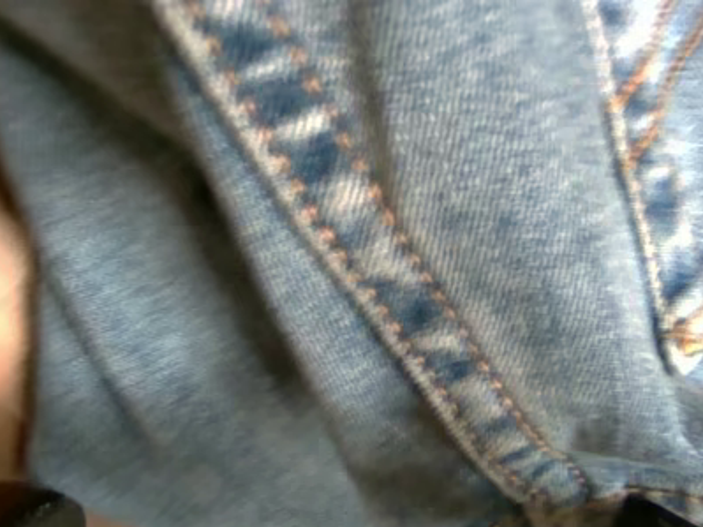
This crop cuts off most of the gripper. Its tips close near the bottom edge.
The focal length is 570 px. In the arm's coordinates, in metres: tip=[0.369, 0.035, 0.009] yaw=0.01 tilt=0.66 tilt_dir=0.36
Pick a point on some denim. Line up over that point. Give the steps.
Denim: pixel (474, 256)
Going straight down, the gripper lands at: (314, 498)
Offset right in the image ≈ 0.019 m
Offset up in the image ≈ 0.043 m
Image right, in the arm's axes = (cos(yaw), sin(yaw)) = (cos(0.01), sin(0.01)) = (1.000, 0.010)
Image up, in the arm's axes = (-sin(yaw), cos(yaw)) = (-0.010, 1.000)
Move = offset right × image right + offset up × image up = 0.019 × (1.000, 0.010) + 0.043 × (-0.010, 1.000) = (0.019, 0.043) m
Target = tip + move = (0.369, 0.035) + (0.019, 0.043) = (0.388, 0.078) m
Distance to move = √(0.019² + 0.043²) = 0.047 m
Lined up to begin with (within 0.02 m)? 0.047 ≥ 0.02, so no
